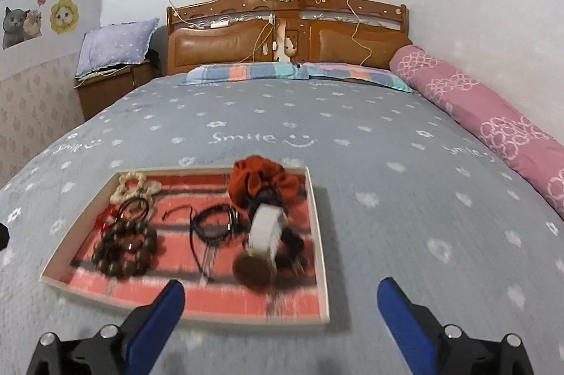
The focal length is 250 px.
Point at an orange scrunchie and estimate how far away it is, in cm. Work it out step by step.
Position in the image: (255, 172)
Edges: (228, 185), (291, 174)
Size in the image = √((291 - 228)² + (185 - 174)²) = 64 px
Actual size ≈ 8.9 cm
Depth = focal length · actual size / size in the image = 250 · 8.9 / 64 = 34.8 cm
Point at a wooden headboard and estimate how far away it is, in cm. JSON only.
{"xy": [307, 30], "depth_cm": 136.6}
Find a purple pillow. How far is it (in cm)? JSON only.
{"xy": [115, 44], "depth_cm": 118.4}
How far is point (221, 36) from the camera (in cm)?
137.8
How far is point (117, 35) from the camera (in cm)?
117.8
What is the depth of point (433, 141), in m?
0.584
